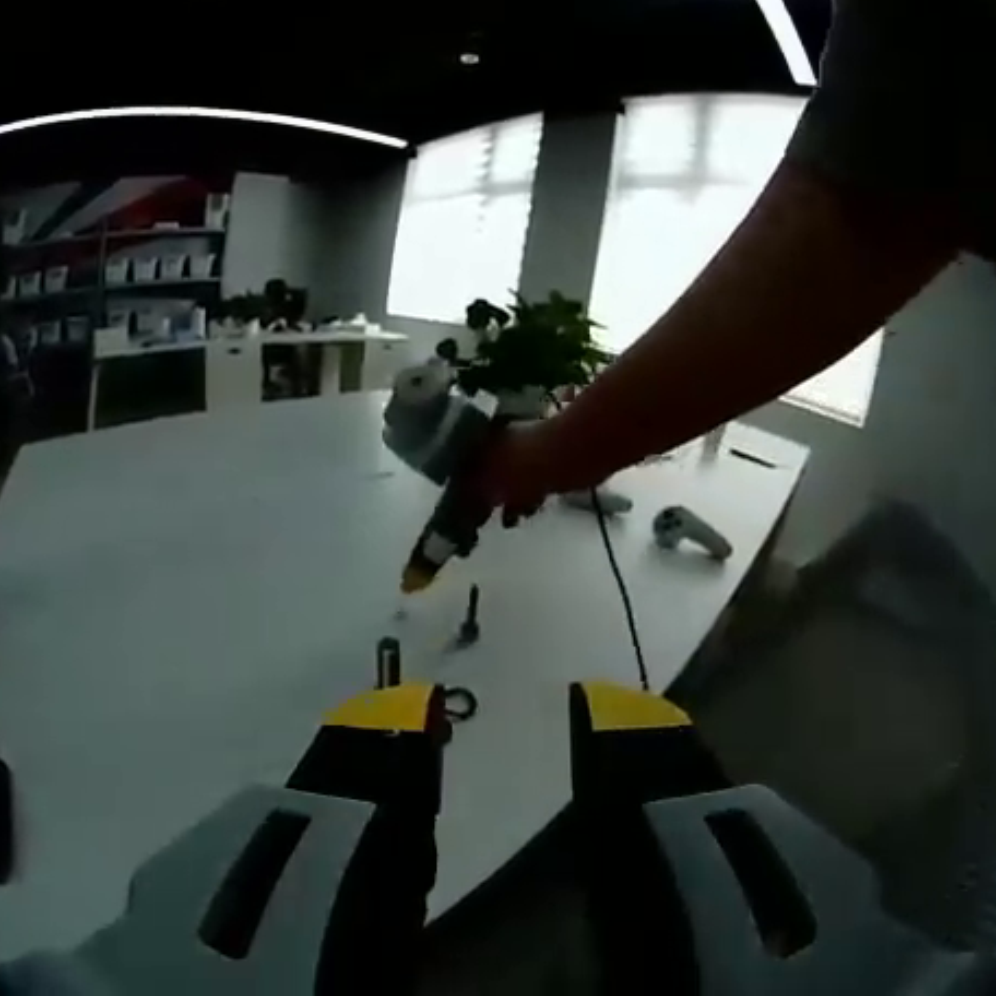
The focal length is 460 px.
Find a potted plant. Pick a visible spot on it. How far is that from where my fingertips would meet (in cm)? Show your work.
Where the fingertips would meet: pixel (491, 660), depth ≈ 12.4 cm
Potted plant: pixel (536, 350), depth ≈ 109.2 cm
Forward = object depth - fingertip depth = 109.2 - 12.4 = 96.8 cm
Right of the fingertips ≈ 9.0 cm
Down from the fingertips ≈ -36.8 cm
Total distance = sqrt(forward^2 + right^2 + down^2) = sqrt(96.8^2 + 9.0^2 + (-36.8)^2) = 103.9 cm
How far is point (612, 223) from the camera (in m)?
2.628
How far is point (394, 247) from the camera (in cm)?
419.1
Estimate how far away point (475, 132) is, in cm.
324.1
